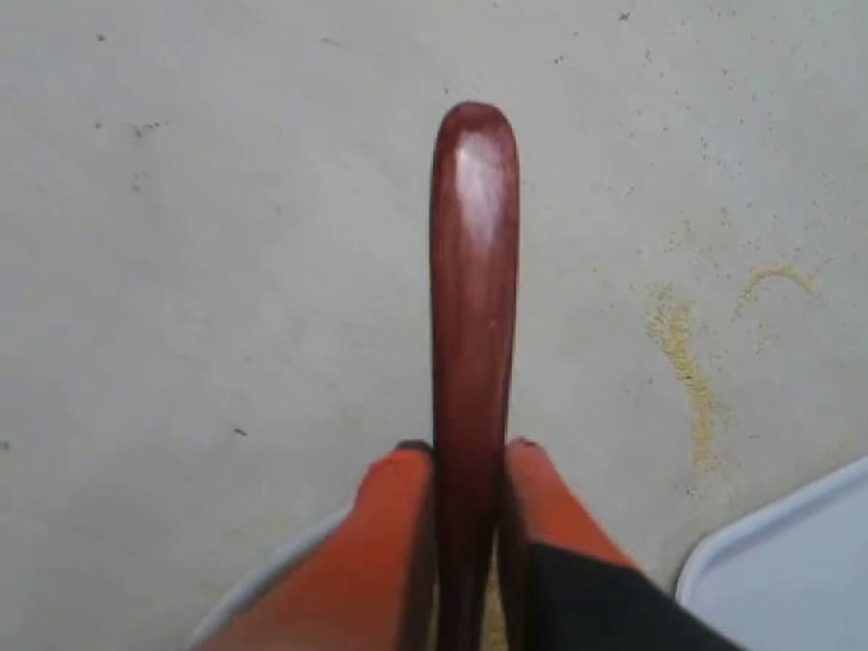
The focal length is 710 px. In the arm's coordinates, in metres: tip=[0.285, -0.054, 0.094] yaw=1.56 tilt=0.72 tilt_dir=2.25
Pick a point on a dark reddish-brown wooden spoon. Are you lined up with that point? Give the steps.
Dark reddish-brown wooden spoon: at (476, 178)
Spot straight below the gripper: (271, 437)
Error right in the picture: about -0.017 m, ignoring height (the point only appears right of the landing spot because of the viewpoint)
Error up in the picture: about 0.047 m
Picture right, in the arm's axes = (cos(yaw), sin(yaw)) = (cos(1.56), sin(1.56)) = (0.011, 1.000)
Picture up, in the arm's axes = (-sin(yaw), cos(yaw)) = (-1.000, 0.011)
Move = error right * picture right + error up * picture up = -0.017 * (0.011, 1.000) + 0.047 * (-1.000, 0.011) = (-0.047, -0.016) m
Target = tip + move = (0.285, -0.054) + (-0.047, -0.016) = (0.238, -0.070) m
Length of the move = sqrt((-0.047)^2 + (-0.016)^2) = 0.050 m
Lined up (within 0.02 m)? 0.050 >= 0.02, so no
